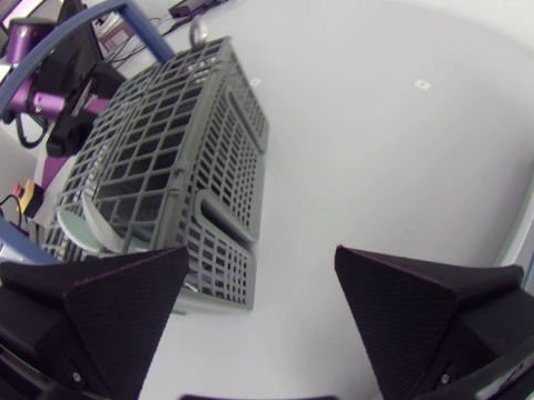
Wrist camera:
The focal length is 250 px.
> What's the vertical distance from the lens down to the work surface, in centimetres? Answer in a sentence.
The camera is at 19.7 centimetres.
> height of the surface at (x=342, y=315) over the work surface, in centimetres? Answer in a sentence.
It's 0.0 centimetres up.
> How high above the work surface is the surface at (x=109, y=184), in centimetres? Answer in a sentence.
Its height is 11.7 centimetres.
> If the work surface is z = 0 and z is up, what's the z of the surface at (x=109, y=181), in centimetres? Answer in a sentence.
Its height is 11.7 centimetres.
